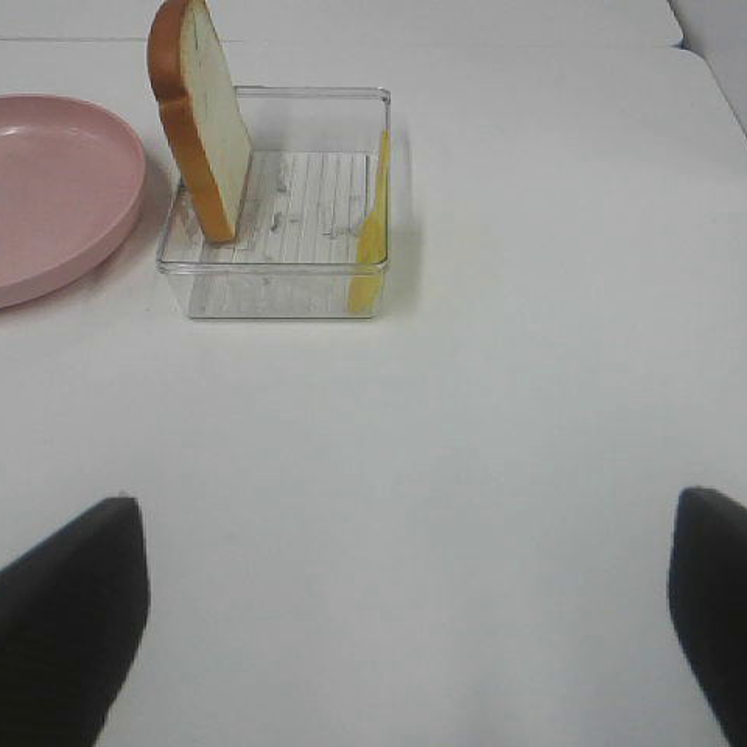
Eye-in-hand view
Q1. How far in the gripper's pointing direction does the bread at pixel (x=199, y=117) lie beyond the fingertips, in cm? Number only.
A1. 37.2

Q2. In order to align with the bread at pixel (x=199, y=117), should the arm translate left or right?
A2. left

